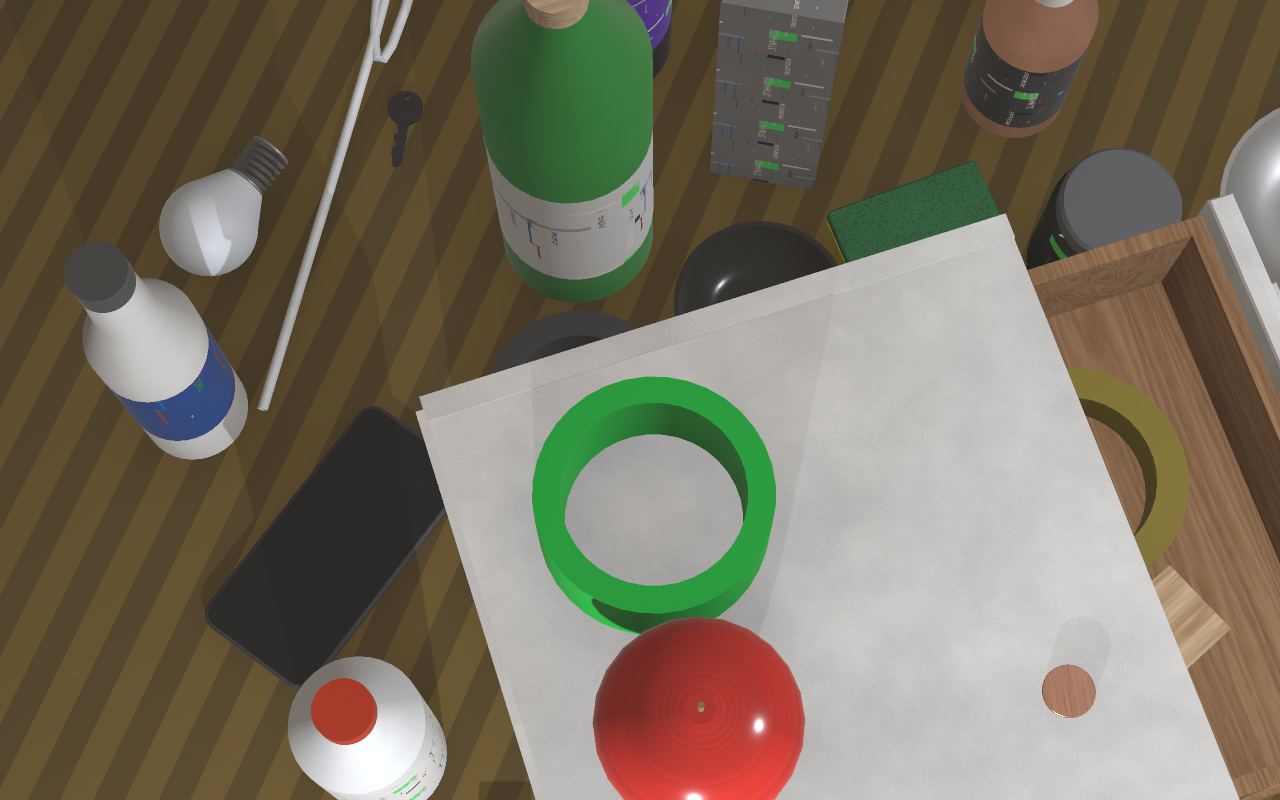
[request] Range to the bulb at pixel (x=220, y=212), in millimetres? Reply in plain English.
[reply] The photo places the bulb at pixel (x=220, y=212) at a depth of 1218 mm.
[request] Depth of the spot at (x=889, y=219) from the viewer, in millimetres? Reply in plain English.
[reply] The spot at (x=889, y=219) lies at roughly 1235 mm from the camera.
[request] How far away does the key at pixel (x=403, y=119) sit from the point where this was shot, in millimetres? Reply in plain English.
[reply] The distance from the camera to the key at pixel (x=403, y=119) is 1288 mm.
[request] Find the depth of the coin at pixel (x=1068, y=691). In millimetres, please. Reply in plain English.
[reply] The estimated depth of the coin at pixel (x=1068, y=691) from the camera is 897 mm.
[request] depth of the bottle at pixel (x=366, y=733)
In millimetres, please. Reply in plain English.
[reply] The bottle at pixel (x=366, y=733) sits 1028 mm from the camera.
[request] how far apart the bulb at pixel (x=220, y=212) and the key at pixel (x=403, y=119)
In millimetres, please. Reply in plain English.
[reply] The straight-line distance between the bulb at pixel (x=220, y=212) and the key at pixel (x=403, y=119) is 133 mm.
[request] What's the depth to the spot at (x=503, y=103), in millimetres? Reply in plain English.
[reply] The scene depth at the spot at (x=503, y=103) is 1030 mm.
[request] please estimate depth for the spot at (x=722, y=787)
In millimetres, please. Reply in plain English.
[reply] The camera sees the spot at (x=722, y=787) at a depth of 822 mm.
